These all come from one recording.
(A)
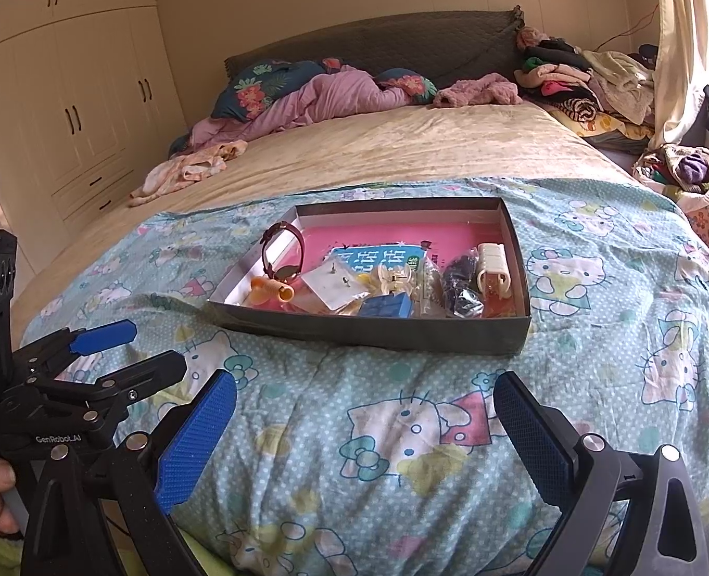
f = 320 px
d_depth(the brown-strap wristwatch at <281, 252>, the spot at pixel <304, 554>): 27 centimetres
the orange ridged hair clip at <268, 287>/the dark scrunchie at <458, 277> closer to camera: the dark scrunchie
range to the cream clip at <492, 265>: 25 centimetres
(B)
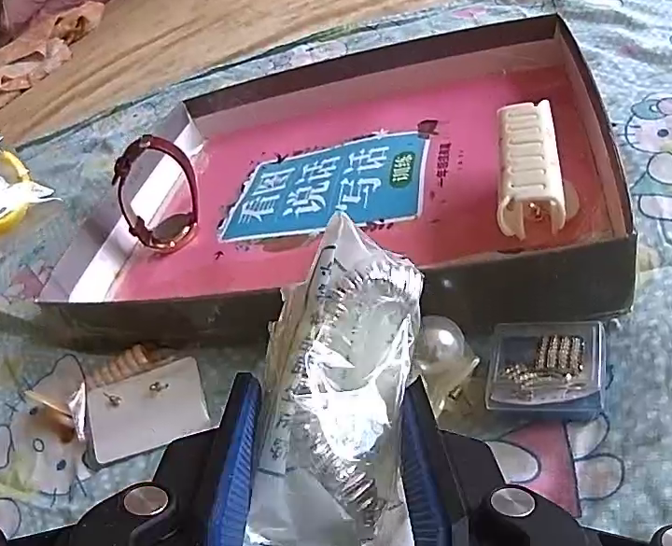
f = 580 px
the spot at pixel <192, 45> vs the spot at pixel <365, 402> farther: the spot at pixel <192, 45>
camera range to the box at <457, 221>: 28 centimetres
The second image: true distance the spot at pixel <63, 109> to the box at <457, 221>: 65 centimetres
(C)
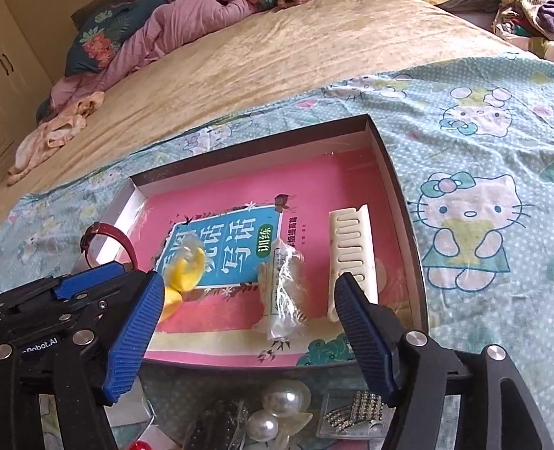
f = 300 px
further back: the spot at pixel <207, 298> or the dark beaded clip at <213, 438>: the spot at pixel <207, 298>
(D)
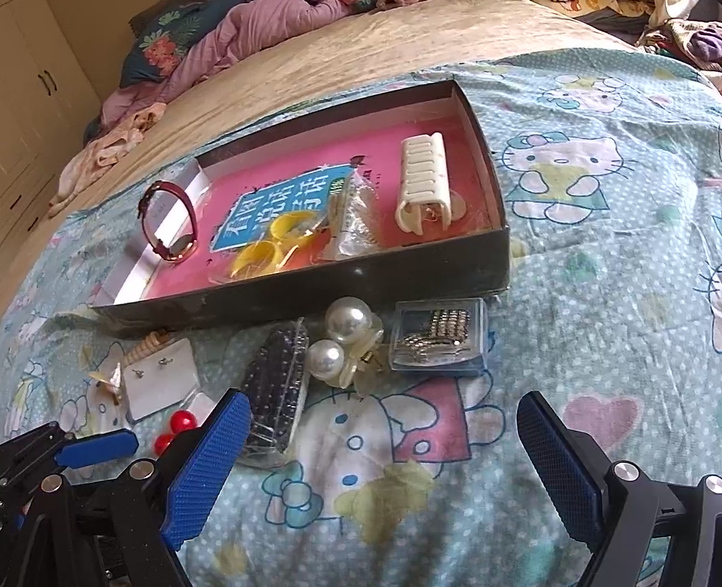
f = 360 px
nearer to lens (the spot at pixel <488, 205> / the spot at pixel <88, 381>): the spot at pixel <488, 205>
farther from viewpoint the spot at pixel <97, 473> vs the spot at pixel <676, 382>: the spot at pixel <97, 473>
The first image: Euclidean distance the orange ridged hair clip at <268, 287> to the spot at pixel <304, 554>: 25 centimetres
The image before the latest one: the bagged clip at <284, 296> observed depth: 19 centimetres
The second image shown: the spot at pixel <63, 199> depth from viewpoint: 46 centimetres
